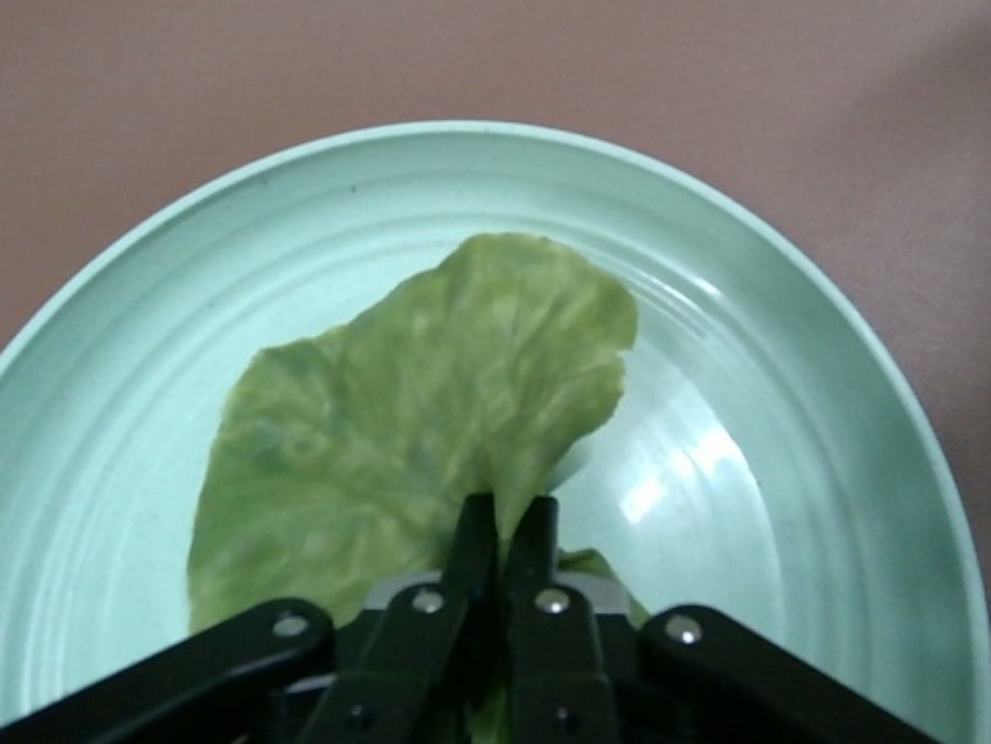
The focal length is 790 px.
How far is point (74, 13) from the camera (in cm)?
23.8
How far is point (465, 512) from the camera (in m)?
0.150
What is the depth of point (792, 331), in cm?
17.3
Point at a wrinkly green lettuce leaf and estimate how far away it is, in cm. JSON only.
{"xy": [459, 388], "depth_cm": 15.7}
